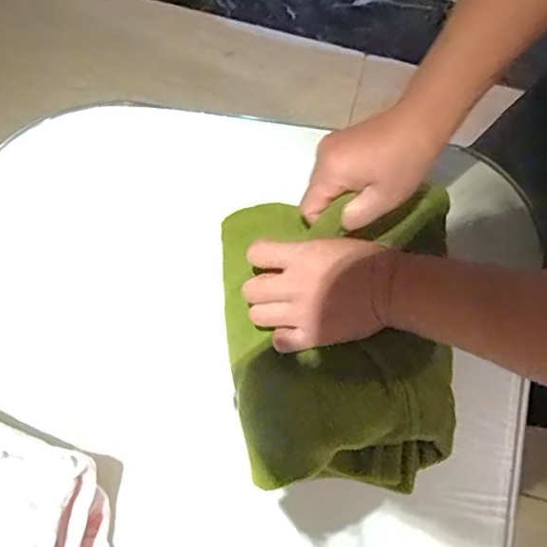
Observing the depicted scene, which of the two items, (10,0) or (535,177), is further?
(10,0)

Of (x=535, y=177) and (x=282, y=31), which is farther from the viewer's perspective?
(x=282, y=31)

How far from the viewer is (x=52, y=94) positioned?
1.25m

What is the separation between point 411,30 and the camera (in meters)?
1.26

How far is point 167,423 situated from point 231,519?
114 millimetres

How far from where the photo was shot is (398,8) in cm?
127.5

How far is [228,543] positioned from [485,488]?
0.810 feet

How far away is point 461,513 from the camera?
0.51 metres

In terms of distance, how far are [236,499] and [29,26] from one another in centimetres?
113.1

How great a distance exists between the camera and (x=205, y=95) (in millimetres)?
1220

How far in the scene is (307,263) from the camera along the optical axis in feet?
1.39

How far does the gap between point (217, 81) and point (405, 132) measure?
3.002 ft

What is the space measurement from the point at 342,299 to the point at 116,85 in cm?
99.4

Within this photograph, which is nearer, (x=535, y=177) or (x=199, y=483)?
(x=535, y=177)

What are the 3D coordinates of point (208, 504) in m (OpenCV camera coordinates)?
(-0.064, 0.228, 0.584)

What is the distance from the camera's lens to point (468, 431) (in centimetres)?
52.5

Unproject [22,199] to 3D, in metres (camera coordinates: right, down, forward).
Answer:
(-0.249, -0.074, 0.588)

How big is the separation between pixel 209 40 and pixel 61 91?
1.085ft

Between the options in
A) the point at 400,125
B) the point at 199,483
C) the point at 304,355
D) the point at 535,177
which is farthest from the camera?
the point at 199,483

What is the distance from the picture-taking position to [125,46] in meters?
1.26

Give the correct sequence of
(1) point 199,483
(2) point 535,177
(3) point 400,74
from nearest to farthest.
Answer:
(2) point 535,177 < (1) point 199,483 < (3) point 400,74

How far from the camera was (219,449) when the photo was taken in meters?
0.61

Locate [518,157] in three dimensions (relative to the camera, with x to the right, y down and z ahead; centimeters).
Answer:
(21.6, -10.2, 52.2)
